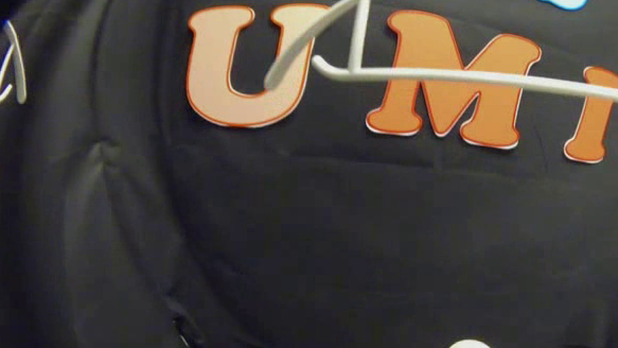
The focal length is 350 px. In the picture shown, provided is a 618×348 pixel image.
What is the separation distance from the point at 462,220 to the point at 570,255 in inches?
13.50

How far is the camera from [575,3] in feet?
1.84

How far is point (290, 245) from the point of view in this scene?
81.3 cm

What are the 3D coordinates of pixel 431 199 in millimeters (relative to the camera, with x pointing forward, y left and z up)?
(726, -276, -65)

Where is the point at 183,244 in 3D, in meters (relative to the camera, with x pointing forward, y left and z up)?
(0.910, 0.371, -0.201)

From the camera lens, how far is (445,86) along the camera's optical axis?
64.7cm

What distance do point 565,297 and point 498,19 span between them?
889 millimetres

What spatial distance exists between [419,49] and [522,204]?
1.553 ft

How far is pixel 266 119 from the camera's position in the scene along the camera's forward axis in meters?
0.71

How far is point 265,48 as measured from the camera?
0.68 metres

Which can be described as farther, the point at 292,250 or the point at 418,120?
the point at 292,250

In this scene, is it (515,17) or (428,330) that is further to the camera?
(428,330)

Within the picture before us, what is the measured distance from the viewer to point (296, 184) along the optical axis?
763 mm

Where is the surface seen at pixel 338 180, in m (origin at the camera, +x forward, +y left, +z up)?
(0.749, -0.065, -0.017)

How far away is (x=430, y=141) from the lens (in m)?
0.68

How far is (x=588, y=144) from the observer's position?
603mm

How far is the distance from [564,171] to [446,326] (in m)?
0.59

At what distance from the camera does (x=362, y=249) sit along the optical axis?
78.7 centimetres

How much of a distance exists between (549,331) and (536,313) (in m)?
0.12

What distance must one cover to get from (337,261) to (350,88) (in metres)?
0.46

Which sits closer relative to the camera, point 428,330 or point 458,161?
point 458,161
